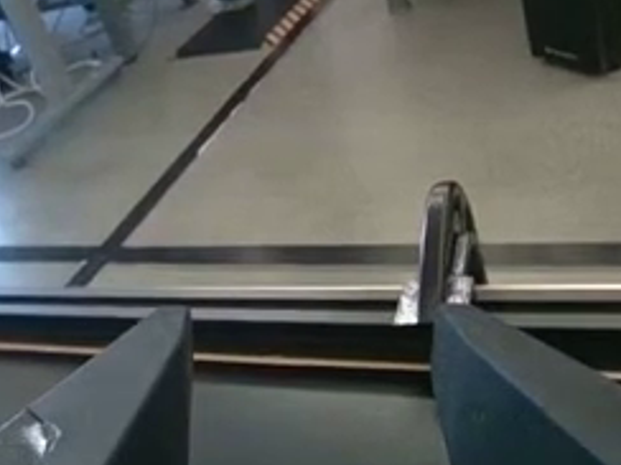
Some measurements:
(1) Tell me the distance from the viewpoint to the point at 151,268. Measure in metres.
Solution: ~2.089 metres
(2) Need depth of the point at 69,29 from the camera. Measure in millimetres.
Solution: ~3688 millimetres
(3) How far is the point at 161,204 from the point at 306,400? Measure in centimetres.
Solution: ~207.5 centimetres
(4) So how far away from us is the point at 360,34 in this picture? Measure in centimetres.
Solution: ~292.8 centimetres
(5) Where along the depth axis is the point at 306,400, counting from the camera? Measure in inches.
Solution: ~12.4 inches
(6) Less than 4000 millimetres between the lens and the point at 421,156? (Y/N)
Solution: Y
